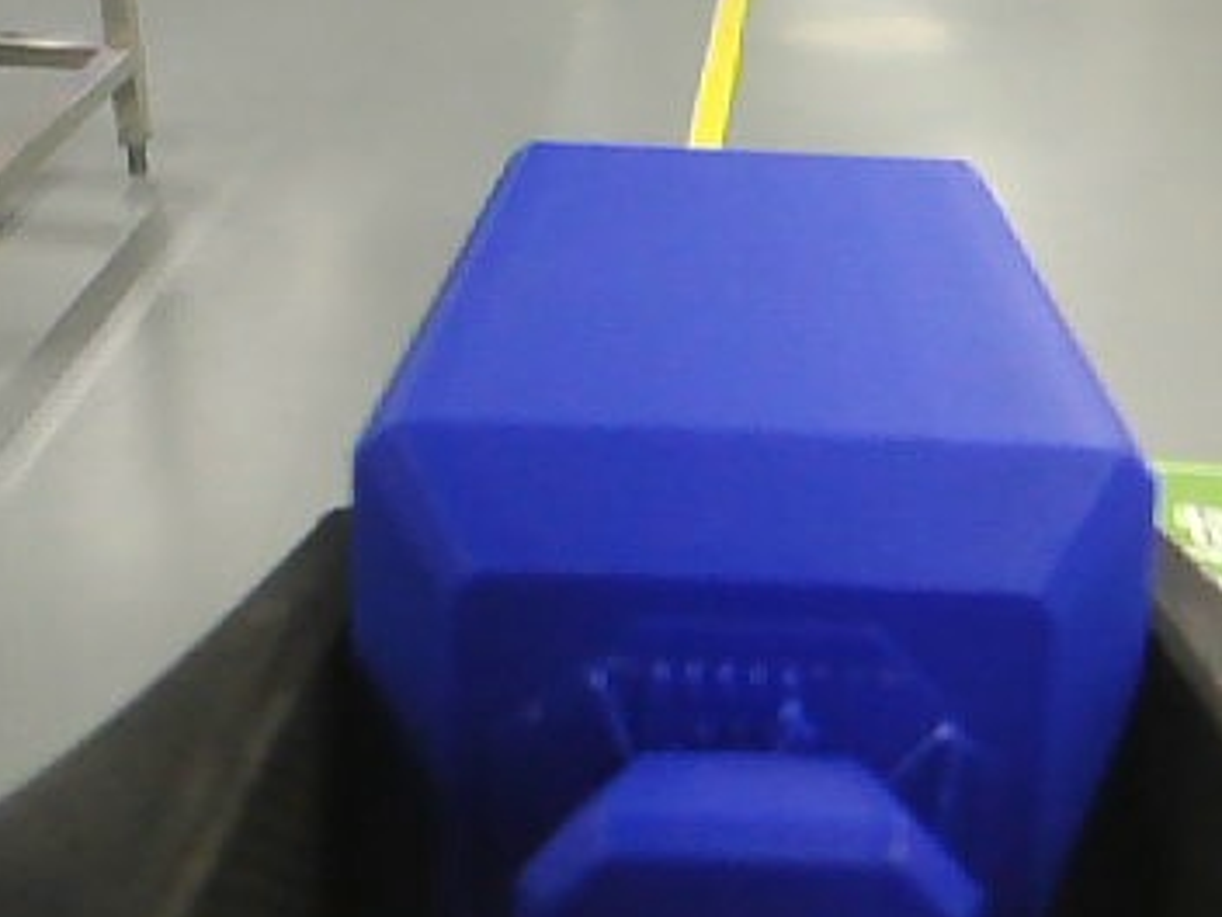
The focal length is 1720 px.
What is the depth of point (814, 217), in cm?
13.6
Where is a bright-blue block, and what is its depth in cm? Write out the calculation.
Pixel: (751, 446)
Edge pixels: (350, 618), (1149, 636)
Span in the image = sqrt((1149 - 350)^2 + (636 - 618)^2) = 799 px
Physical span ≈ 4.5 cm
Depth = focal length * physical span / span in the image = 1720 * 4.5 / 799 = 9.7 cm
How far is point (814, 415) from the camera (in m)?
0.107
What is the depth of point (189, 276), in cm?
222.9
